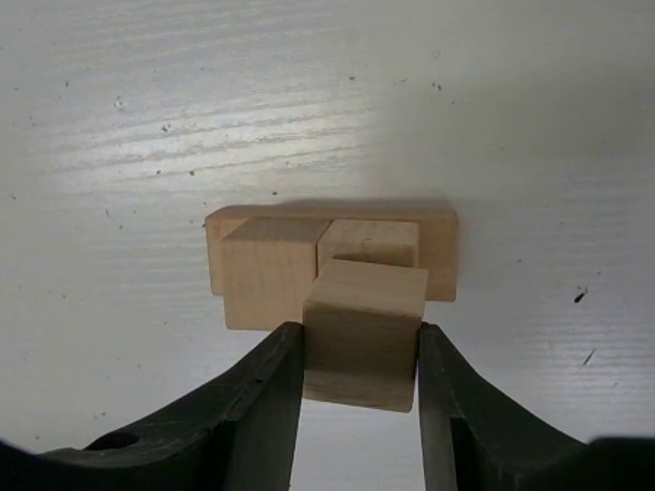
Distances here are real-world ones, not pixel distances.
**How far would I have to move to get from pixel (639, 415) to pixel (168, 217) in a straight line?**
roughly 0.200 meters

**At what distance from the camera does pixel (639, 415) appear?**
roughly 0.214 meters

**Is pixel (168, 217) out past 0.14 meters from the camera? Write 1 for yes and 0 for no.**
1

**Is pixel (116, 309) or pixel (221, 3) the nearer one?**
pixel (221, 3)

